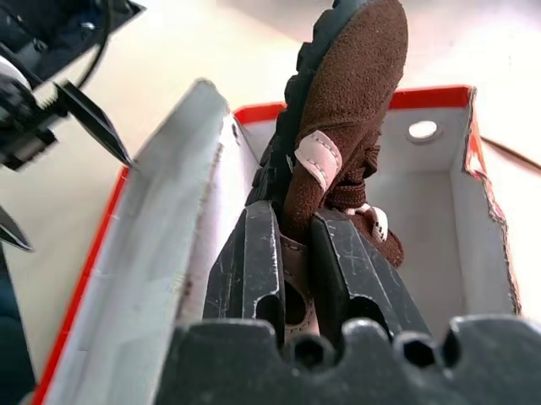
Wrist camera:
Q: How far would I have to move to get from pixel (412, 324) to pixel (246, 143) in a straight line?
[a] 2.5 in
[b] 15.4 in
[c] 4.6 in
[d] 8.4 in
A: d
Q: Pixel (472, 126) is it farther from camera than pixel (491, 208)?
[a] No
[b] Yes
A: b
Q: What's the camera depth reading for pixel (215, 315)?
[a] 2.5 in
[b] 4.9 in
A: a
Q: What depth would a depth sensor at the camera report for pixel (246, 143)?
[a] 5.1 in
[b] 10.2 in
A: b
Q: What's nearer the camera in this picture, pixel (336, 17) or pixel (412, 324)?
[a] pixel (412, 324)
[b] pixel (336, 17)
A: a
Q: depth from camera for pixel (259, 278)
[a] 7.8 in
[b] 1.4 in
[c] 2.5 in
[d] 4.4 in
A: c
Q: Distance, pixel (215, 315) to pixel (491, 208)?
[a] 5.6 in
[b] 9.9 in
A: a
